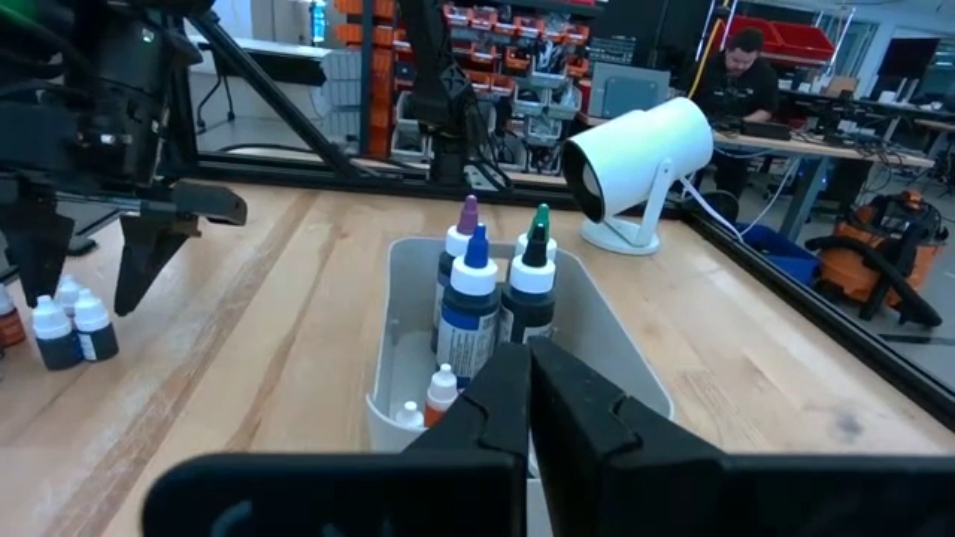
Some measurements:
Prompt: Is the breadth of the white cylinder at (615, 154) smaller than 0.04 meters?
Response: No.

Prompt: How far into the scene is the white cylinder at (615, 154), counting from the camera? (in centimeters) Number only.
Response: 53.7

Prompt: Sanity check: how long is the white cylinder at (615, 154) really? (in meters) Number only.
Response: 0.173

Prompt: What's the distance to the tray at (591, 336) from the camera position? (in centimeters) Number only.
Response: 32.0

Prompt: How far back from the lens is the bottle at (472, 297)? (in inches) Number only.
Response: 11.4

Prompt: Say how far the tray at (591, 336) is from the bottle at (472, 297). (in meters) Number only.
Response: 0.088

